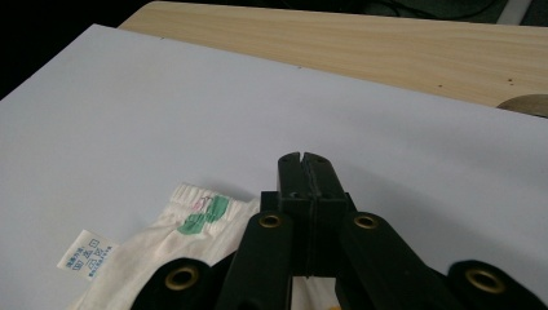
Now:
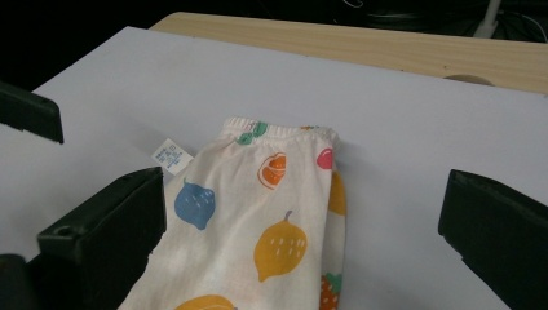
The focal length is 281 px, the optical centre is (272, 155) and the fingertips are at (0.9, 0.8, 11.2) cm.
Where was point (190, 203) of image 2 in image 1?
out of view
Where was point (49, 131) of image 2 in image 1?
out of view
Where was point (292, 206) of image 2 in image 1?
out of view
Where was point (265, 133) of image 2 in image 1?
[225, 215]
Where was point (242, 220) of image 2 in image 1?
out of view
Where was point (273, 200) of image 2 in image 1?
out of view
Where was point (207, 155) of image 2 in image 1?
[127, 257]
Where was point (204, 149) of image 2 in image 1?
[124, 246]
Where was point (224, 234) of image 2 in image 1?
out of view
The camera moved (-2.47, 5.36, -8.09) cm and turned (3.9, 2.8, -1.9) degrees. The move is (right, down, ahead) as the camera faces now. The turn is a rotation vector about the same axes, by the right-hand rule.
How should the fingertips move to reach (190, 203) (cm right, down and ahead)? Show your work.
In image 1: out of view, so can't triangulate
Depth ≈ 18.0 cm
Right of the camera = (x - centre x) * depth / focal length = (190 - 272) * 18.0 / 281 = -5.3 cm
Down from the camera = (y - centre y) * depth / focal length = (203 - 155) * 18.0 / 281 = 3.1 cm
Offset = (right, down, depth) - fingertips = (-5.3, 3.1, 18.0) - (0.9, 0.8, 11.2) = (-6.2, 2.3, 6.8) cm
Between the fingers? no
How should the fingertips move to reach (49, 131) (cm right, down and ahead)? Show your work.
In image 1: out of view, so can't triangulate
Depth ≈ 15.7 cm
Right of the camera ≈ -12.6 cm
Down from the camera ≈ -1.4 cm
Offset = (right, down, depth) - fingertips = (-12.6, -1.4, 15.7) - (0.9, 0.8, 11.2) = (-13.5, -2.2, 4.5) cm
Between the fingers? no
